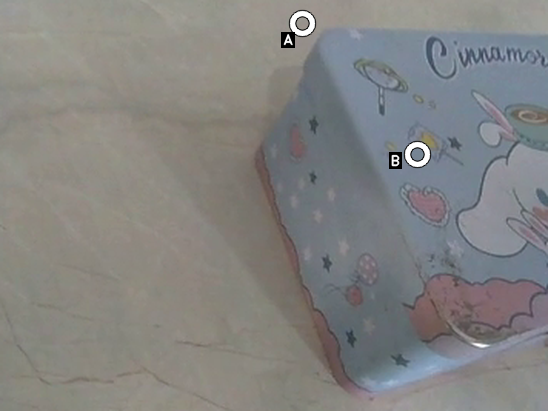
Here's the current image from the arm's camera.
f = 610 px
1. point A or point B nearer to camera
point B
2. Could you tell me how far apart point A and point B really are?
166 millimeters
